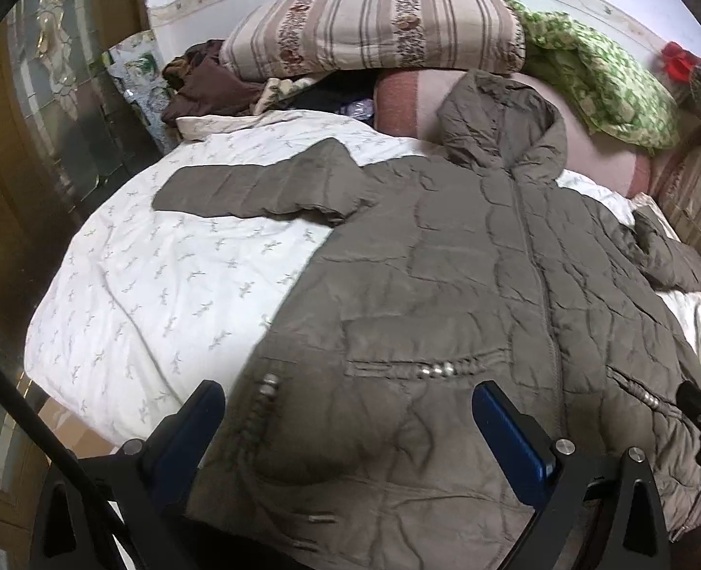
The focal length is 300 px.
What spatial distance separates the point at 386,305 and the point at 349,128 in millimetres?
533

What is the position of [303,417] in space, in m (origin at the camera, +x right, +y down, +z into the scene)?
(-0.034, 0.094, 0.194)

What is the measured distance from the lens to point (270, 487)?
0.160 meters

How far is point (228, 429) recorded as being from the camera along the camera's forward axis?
0.594ft

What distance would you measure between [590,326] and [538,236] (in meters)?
0.160

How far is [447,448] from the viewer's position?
0.188 meters

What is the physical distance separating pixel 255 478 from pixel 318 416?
0.214ft

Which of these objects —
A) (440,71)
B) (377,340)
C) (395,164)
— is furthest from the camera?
(440,71)

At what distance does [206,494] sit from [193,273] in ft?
0.922

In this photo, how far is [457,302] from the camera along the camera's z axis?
0.887ft

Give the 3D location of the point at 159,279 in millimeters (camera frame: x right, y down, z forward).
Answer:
(-266, -11, 352)

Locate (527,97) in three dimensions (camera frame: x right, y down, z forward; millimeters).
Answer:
(386, -414, 466)

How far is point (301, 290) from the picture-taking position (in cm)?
27.1

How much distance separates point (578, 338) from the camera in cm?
23.5

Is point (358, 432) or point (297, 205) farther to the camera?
point (297, 205)

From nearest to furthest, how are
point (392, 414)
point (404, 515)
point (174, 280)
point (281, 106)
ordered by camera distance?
point (404, 515), point (392, 414), point (174, 280), point (281, 106)

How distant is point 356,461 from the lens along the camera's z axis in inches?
7.29

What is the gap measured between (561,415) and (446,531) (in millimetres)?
136

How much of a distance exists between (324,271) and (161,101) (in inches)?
39.68

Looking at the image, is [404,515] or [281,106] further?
[281,106]

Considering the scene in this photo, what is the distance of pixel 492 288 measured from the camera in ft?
0.942

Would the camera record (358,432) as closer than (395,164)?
Yes

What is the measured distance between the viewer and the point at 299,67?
0.599 metres
